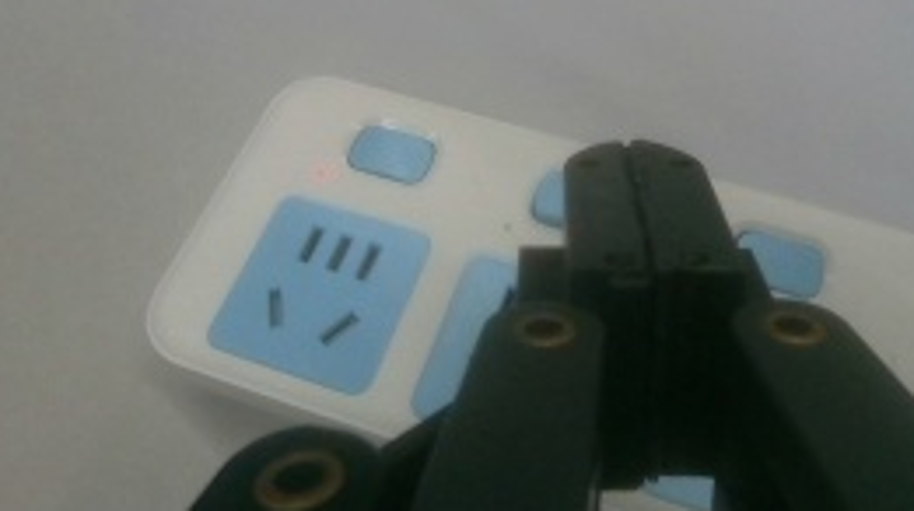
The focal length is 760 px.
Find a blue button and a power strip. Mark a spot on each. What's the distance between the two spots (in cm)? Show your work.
Blue button: at (393, 155), depth ≈ 16.6 cm
Power strip: at (334, 285), depth ≈ 15.0 cm
Difference in the image plane ≈ 2.7 cm
Depth difference = 16.6 − 15.0 = 1.6 cm
Straight-line distance = √(difference in the image plane² + depth difference²) = √(2.7² + 1.6²) = 3.1 cm
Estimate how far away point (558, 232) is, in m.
0.157
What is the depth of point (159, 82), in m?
0.211
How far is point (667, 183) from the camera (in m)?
0.103
